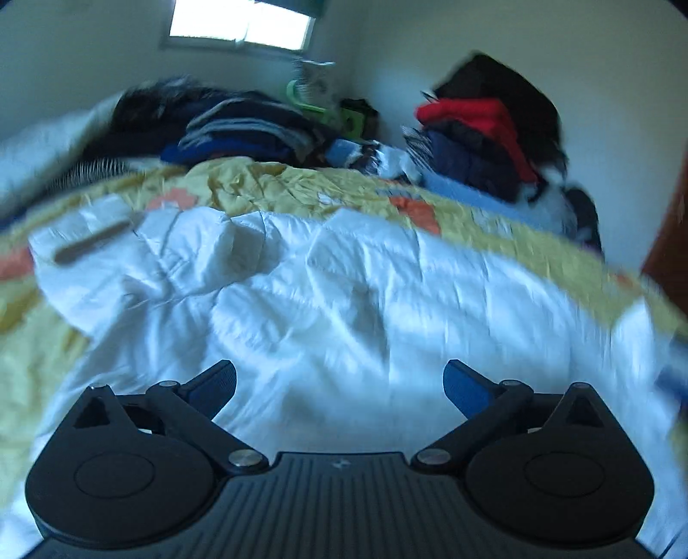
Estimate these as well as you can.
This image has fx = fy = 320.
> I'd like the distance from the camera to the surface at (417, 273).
About 0.286 m.
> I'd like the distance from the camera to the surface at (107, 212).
About 0.265 m.
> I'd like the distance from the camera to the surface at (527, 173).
About 1.394 m.
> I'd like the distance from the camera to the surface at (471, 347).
About 0.229 m.
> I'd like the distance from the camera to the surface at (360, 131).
About 2.191 m.
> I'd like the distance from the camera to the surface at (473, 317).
About 0.253 m.
